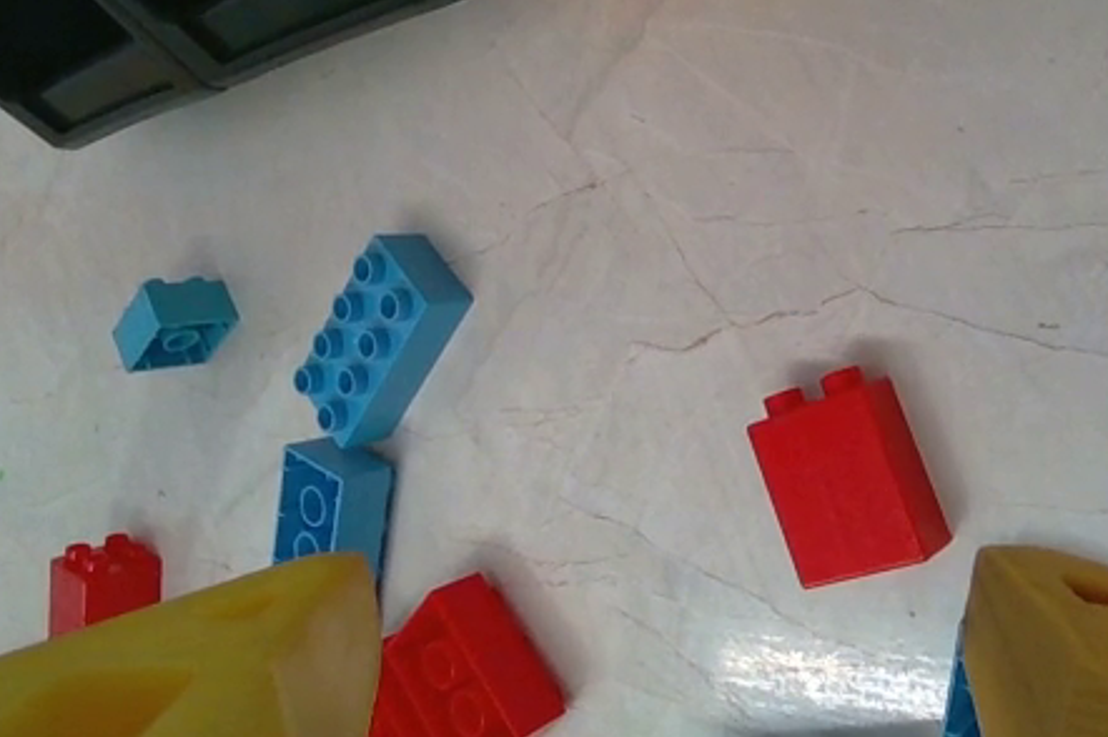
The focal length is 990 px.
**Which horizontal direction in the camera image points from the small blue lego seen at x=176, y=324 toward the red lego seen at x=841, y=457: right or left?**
Right.

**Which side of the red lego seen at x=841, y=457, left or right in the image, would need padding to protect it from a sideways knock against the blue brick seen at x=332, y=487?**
Left.

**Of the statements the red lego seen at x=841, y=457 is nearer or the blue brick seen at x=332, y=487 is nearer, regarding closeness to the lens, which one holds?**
The red lego is nearer.

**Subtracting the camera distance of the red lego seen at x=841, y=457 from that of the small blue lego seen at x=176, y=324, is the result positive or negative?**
Positive.

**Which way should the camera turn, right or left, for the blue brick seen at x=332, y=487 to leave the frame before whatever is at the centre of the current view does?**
Right.

